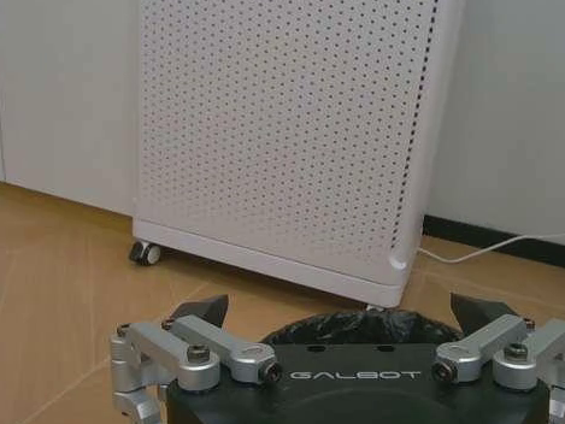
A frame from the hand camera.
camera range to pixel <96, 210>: 122 centimeters
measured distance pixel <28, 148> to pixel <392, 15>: 83 centimeters
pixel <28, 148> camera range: 107 centimeters
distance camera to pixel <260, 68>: 76 centimeters
